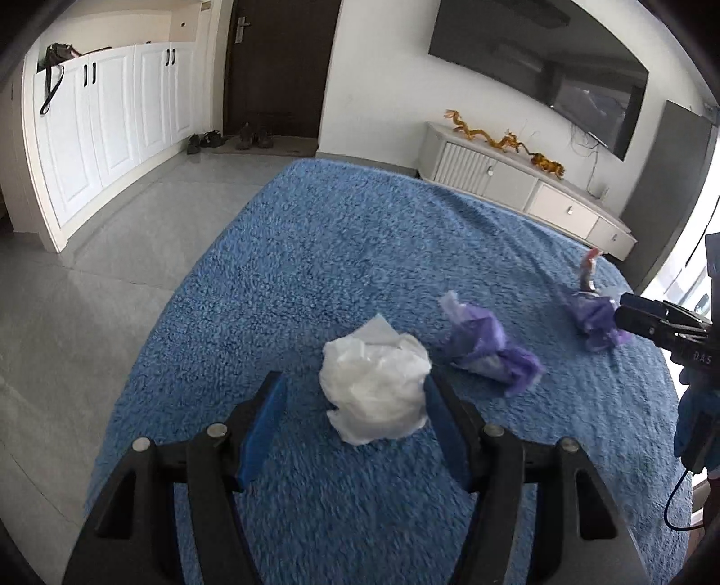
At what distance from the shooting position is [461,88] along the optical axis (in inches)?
42.16

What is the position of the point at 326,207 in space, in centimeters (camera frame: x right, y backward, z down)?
(-2.8, -25.1, -9.1)

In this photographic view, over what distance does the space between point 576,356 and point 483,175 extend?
1.33 metres

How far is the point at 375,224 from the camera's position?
0.24 metres

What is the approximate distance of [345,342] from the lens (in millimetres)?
132

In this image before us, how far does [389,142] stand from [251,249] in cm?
150.9

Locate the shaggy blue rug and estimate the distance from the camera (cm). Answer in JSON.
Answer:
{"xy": [315, 252], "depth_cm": 20.3}

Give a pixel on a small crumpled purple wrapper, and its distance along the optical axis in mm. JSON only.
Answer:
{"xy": [488, 349], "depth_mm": 134}

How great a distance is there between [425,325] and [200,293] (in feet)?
0.48

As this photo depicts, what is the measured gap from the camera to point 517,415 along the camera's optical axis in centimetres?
13.8

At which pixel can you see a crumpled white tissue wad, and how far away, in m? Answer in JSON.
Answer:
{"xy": [376, 386], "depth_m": 0.115}

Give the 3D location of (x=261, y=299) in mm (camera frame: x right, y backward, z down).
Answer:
(-59, -165, -2)

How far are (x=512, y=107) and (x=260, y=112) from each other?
1.83 meters

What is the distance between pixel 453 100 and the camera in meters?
1.13

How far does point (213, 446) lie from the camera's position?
0.06m

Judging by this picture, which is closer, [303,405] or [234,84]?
[303,405]

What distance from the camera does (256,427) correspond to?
0.08 m

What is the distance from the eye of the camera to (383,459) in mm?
114

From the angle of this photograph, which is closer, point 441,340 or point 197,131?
point 441,340
